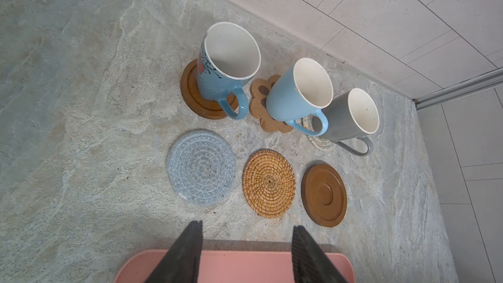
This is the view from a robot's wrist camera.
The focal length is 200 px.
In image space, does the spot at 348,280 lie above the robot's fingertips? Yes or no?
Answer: No.
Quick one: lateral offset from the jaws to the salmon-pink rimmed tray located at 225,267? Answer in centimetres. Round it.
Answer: Left: 3 cm.
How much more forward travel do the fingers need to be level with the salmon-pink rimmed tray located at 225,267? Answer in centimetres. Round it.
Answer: 10 cm.
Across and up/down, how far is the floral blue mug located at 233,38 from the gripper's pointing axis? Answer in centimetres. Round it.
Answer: Left: 2 cm and up: 5 cm.
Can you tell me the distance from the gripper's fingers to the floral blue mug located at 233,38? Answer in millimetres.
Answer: 257 mm.
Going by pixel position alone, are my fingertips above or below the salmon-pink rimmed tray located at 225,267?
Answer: Above.
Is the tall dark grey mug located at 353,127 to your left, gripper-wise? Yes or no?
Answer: No.
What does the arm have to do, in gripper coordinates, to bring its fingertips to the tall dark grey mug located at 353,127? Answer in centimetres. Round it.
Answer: Right: 19 cm, down: 9 cm and forward: 24 cm.
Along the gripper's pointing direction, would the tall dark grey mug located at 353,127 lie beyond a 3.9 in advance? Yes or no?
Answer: Yes.
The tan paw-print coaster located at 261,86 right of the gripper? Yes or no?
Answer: Yes.
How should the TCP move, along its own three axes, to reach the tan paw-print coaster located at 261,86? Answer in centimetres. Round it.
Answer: Right: 3 cm, down: 5 cm and forward: 33 cm.
